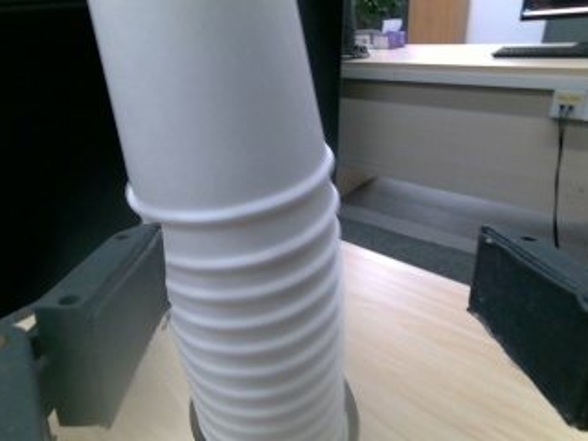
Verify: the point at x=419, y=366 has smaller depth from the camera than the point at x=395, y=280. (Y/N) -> Y
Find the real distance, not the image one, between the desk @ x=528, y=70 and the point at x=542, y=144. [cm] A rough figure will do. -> ~25 cm
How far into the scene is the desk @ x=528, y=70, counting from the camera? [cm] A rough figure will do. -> ~129 cm
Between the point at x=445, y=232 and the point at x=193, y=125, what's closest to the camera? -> the point at x=193, y=125
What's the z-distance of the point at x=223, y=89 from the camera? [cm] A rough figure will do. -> ~13 cm
